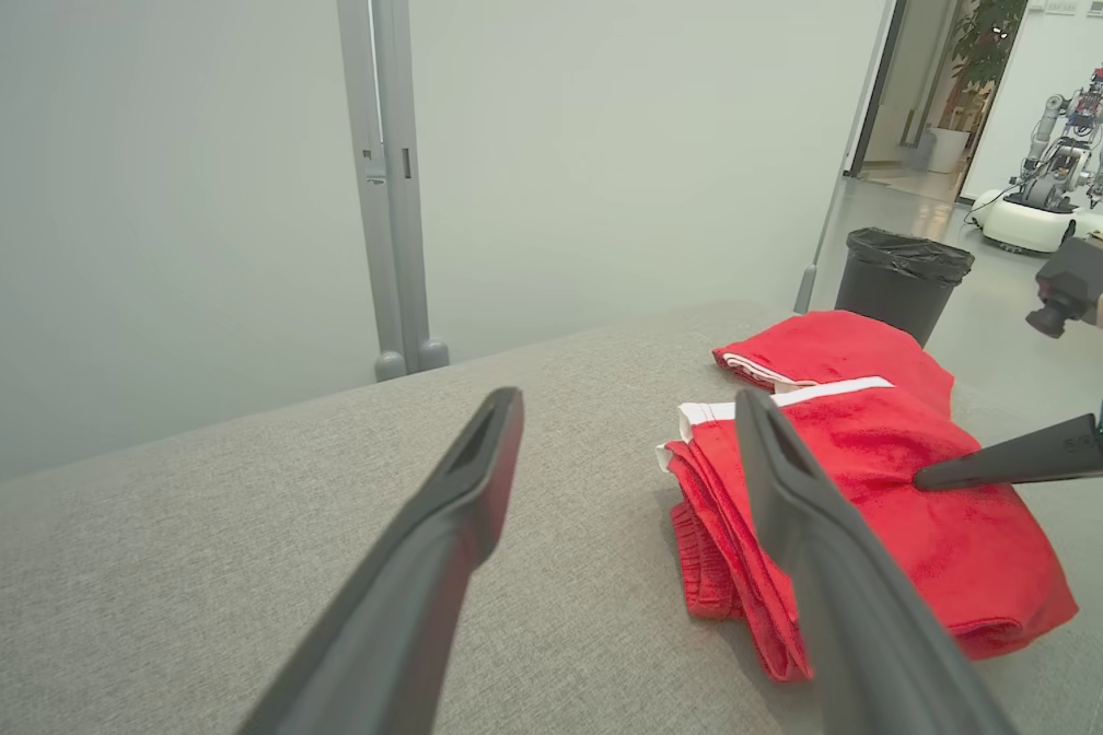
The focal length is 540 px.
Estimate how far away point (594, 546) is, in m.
0.300
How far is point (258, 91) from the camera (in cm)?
52.9
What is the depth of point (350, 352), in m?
0.702
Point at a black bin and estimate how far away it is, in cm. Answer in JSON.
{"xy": [902, 272], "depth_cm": 118.1}
